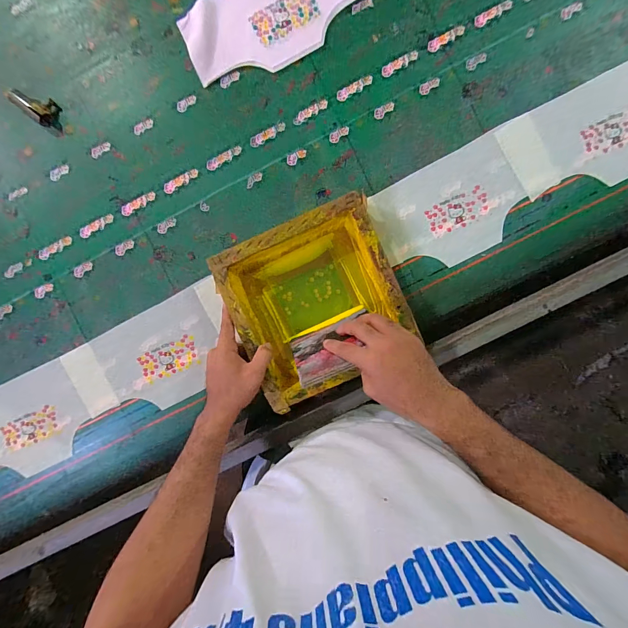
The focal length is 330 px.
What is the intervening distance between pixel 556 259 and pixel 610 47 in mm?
324

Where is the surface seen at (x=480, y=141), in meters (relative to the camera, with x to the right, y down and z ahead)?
(0.256, -0.266, 0.506)

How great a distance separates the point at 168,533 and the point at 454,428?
331mm

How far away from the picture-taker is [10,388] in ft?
1.75

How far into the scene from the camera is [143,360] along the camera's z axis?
526 millimetres

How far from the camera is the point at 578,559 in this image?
232 mm

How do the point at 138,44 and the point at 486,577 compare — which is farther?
the point at 138,44

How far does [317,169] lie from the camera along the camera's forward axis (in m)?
0.52

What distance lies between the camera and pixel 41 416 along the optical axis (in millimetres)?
537

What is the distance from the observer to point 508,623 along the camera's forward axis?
0.558 ft

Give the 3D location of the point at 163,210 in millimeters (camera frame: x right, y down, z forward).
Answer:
(-239, -165, 521)

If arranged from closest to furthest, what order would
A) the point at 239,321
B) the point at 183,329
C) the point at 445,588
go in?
1. the point at 445,588
2. the point at 239,321
3. the point at 183,329

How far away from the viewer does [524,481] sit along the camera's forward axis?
1.058ft

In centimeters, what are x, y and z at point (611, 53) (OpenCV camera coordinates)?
(44.4, -38.8, 49.0)

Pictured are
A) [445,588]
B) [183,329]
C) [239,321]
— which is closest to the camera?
[445,588]

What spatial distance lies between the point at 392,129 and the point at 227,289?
355 mm

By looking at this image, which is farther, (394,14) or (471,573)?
(394,14)

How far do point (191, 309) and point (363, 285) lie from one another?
276mm

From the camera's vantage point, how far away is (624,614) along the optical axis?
0.18 meters

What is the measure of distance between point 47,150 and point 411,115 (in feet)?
1.90

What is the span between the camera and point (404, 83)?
0.51m

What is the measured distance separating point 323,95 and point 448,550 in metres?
0.58

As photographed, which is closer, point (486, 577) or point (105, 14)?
point (486, 577)
